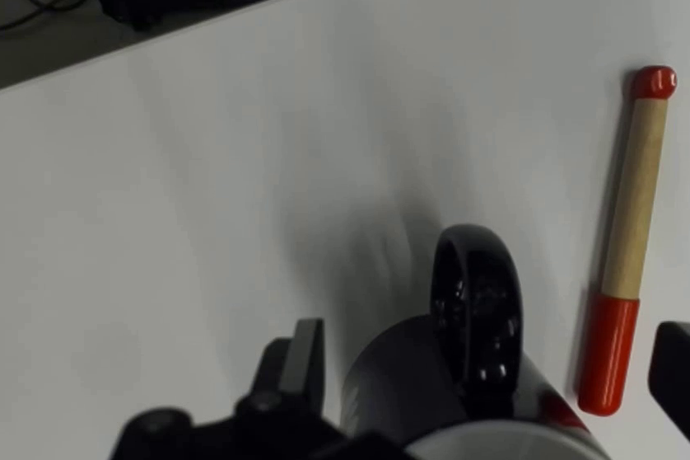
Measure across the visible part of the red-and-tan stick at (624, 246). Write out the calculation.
Physical size ≈ 14.0 cm
Edges: (597, 414), (655, 66)
Size in pixels = √((655 - 597)² + (414 - 66)²) = 353 px
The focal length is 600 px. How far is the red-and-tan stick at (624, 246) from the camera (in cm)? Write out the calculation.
Distance = focal length · physical size / size in pixels = 600 · 14.0 / 353 = 23.8 cm
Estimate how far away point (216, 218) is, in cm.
25.6
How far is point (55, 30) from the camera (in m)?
1.044
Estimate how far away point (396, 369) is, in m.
0.205
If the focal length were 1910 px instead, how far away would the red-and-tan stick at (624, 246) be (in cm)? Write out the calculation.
Distance = focal length · physical size / size in pixels = 1910 · 14.0 / 353 = 75.8 cm
